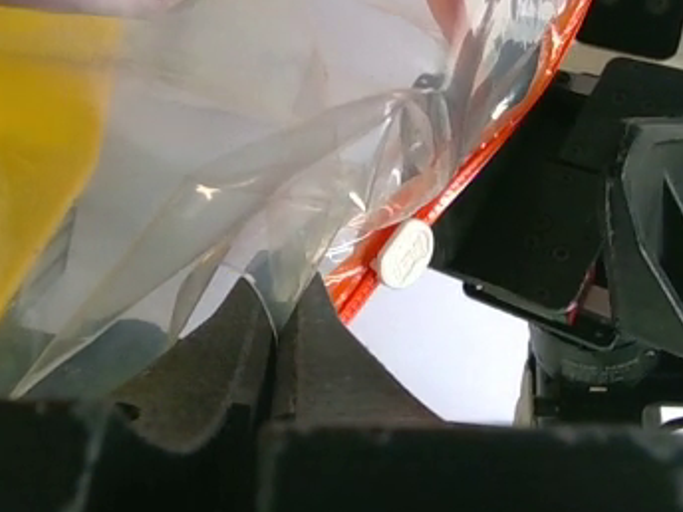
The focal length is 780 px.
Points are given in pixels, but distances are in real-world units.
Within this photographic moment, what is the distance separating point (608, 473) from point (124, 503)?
0.99 inches

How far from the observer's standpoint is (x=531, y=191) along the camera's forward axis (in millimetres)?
251

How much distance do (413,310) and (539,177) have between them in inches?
25.35

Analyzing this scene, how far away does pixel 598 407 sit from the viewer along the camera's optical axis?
345mm

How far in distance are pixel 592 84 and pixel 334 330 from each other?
0.655ft

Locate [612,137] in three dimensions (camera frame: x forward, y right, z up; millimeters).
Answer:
(253, 88, 39)

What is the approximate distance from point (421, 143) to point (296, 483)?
15.7 centimetres

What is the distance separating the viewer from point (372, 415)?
0.258 feet

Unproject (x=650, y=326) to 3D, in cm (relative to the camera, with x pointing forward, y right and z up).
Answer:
(20.8, 8.1, -1.8)

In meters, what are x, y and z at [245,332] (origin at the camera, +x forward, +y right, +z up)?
(0.102, -0.013, -0.010)

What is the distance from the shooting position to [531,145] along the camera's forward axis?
26.0cm

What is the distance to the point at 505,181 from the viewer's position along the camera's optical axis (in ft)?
0.837

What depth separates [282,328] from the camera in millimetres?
107

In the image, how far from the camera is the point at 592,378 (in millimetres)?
327

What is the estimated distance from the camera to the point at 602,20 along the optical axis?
29.5cm

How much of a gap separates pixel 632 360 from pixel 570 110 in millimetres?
109

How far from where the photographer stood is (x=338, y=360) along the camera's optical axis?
0.093 m
